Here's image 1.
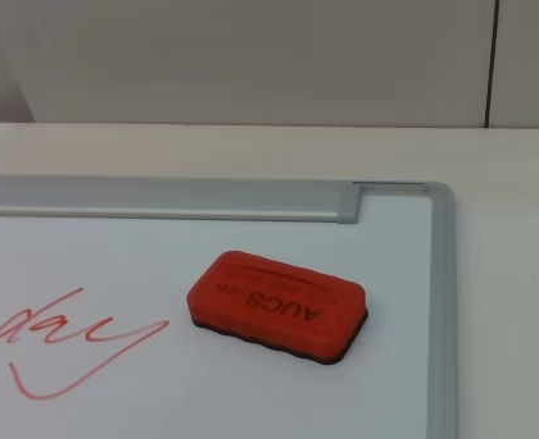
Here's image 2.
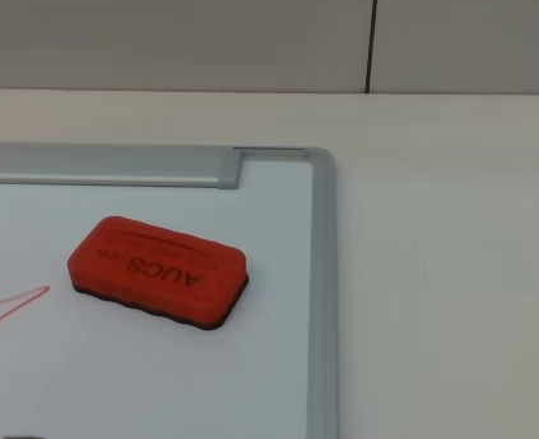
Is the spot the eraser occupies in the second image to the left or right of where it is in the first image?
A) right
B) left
B)
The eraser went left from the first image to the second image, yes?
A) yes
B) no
A)
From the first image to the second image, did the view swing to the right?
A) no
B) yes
B)
